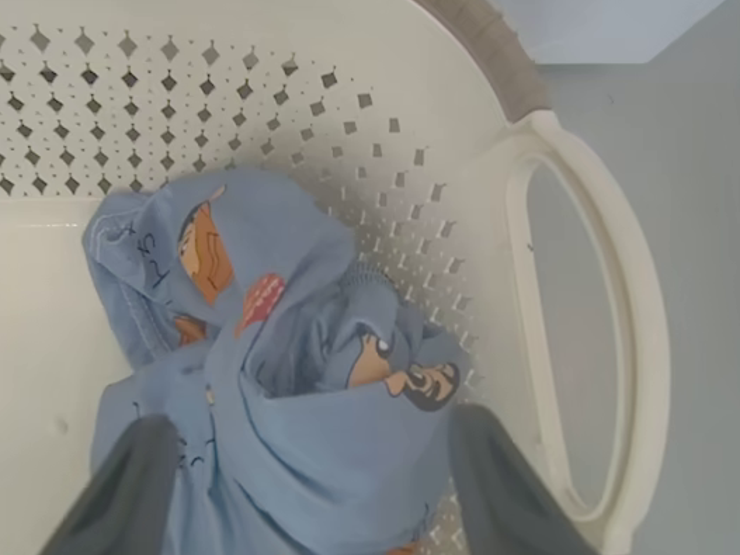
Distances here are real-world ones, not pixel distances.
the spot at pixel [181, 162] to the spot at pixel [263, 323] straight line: 105 millimetres.
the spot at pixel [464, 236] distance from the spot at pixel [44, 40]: 135 millimetres.
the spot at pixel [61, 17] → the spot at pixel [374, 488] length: 154 millimetres.
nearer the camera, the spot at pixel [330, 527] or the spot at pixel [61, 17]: The spot at pixel [330, 527].
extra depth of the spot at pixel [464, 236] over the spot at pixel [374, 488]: 46 millimetres.
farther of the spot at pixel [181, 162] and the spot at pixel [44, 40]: The spot at pixel [181, 162].
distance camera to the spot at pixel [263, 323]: 171 millimetres.
